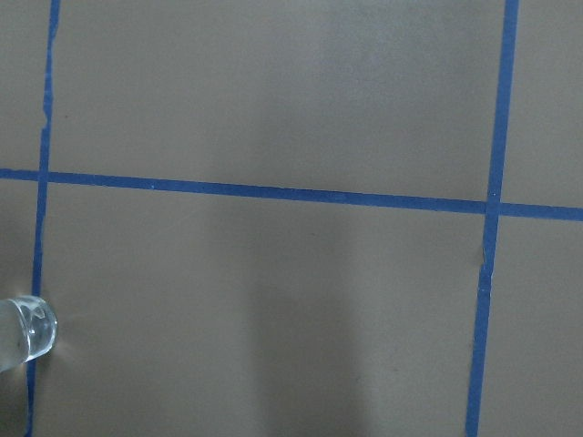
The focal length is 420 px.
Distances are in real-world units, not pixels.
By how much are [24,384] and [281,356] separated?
0.26 metres

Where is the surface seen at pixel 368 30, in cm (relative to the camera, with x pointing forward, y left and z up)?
(34.5, -6.2, 15.3)

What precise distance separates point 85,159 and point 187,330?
7.25 inches

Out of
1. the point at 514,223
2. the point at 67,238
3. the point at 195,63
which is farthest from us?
the point at 67,238

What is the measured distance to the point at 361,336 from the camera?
35.0 centimetres

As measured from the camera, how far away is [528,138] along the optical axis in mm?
326

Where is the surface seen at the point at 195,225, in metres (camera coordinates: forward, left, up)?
(0.373, 0.086, -0.007)

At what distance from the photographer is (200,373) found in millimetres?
375

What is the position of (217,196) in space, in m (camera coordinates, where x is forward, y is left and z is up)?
(0.369, 0.066, 0.018)

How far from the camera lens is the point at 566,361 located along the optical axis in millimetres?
324

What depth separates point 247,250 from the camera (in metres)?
0.37

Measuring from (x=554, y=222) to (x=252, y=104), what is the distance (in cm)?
26.0

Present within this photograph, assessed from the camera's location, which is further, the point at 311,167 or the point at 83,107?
the point at 83,107

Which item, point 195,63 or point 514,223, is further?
point 195,63

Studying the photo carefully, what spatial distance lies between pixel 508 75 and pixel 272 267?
0.798 feet

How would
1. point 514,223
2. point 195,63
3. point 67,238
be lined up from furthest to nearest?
point 67,238, point 195,63, point 514,223

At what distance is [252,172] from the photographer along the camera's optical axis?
364 mm

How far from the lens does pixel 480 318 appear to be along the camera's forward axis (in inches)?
13.15

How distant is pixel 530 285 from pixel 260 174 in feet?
0.77

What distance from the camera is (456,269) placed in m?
0.34

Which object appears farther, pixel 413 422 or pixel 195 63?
pixel 195 63

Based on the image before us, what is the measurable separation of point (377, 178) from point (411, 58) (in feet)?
0.33

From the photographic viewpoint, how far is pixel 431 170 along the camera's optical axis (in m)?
0.34
